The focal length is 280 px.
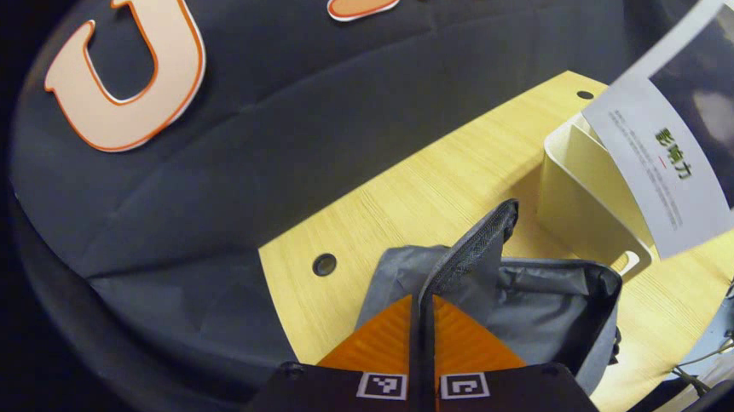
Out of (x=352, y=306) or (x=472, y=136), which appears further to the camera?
(x=472, y=136)

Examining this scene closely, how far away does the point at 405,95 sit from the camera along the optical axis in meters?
0.492

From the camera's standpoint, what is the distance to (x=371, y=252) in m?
0.524

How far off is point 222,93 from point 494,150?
22.69 inches

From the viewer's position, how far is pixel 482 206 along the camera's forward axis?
498mm

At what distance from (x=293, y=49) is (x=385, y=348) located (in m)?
0.404

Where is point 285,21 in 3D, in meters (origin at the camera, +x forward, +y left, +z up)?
(0.278, 0.127, 0.276)

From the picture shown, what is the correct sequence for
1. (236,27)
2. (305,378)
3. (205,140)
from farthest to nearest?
1. (205,140)
2. (236,27)
3. (305,378)

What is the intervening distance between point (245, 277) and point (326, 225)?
0.285 metres

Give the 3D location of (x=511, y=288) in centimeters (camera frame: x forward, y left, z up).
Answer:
(34.7, -20.9, -14.4)

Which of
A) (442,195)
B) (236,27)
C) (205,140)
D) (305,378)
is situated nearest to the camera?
(305,378)

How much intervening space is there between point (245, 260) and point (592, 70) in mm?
1485

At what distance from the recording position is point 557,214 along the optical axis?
350 mm

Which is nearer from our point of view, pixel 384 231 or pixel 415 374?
pixel 415 374

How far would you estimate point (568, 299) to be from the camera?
29.8 cm

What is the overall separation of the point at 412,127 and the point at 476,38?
0.906ft

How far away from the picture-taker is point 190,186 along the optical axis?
40.6cm

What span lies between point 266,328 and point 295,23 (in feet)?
2.319

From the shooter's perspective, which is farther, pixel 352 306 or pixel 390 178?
pixel 390 178

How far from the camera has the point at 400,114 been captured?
0.524m

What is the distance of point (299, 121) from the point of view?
16.79 inches

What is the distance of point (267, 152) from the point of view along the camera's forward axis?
0.442 metres

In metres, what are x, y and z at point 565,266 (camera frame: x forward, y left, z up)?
(0.299, -0.272, -0.105)
